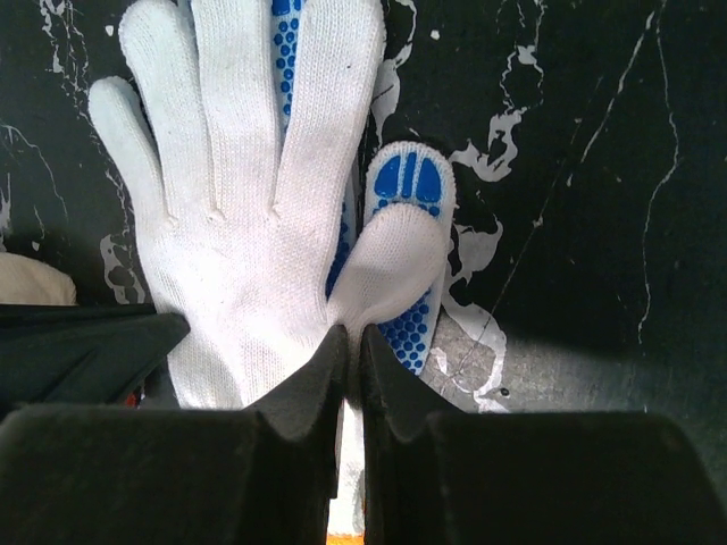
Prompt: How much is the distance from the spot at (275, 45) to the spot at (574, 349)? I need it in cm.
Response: 14.2cm.

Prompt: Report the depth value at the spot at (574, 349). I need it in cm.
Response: 14.8cm.

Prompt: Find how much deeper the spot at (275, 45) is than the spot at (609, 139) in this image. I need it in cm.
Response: 2.0cm.

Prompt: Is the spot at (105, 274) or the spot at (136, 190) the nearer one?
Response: The spot at (136, 190).

